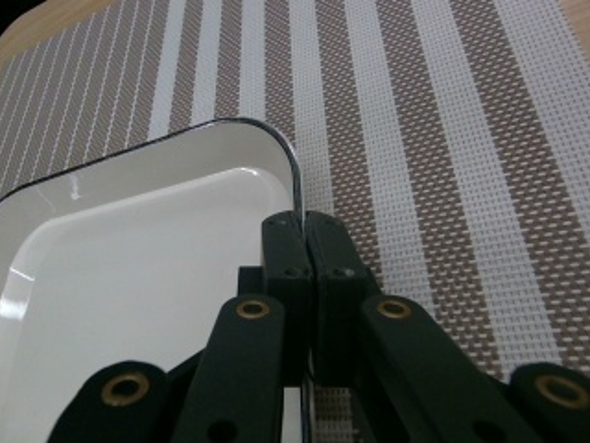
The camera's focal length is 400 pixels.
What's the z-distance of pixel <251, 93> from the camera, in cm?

15.5cm.

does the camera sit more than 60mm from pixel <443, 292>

yes

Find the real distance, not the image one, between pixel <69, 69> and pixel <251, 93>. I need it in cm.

Around 14.1cm.

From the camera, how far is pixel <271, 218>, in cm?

Roughly 9.1cm from the viewpoint.

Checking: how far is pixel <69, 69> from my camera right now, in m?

Around 0.225m.

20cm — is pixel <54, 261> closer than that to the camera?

yes

